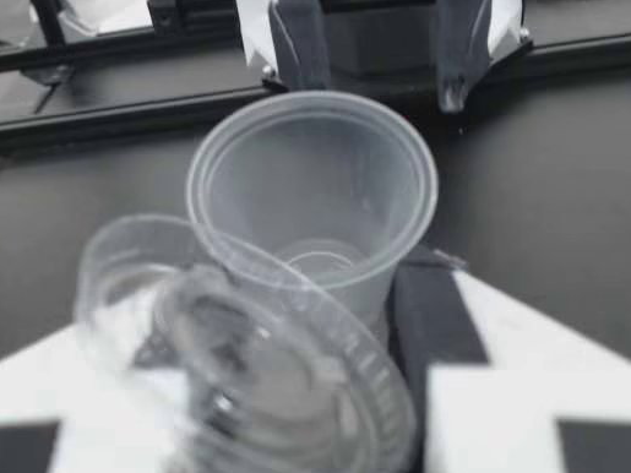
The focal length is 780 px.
<question>The point at x=18, y=240 is how far from the camera? In centimeters, please. Digits only.</question>
<answer>51.0</answer>
<question>How far is the point at x=485, y=179 from where the picture was taken? In centimeters, please. Digits only.</question>
<answer>47.5</answer>
<question>If I drew a straight line from the point at x=18, y=240 to the point at x=48, y=146, how long would it be? In centimeters, please. Digits only.</question>
<answer>13.9</answer>
<question>distance from camera to the point at x=48, y=146? In centimeters, please. Digits only.</question>
<answer>62.6</answer>
<question>depth of the point at x=66, y=132
In centimeters, please. Digits only.</question>
<answer>62.4</answer>
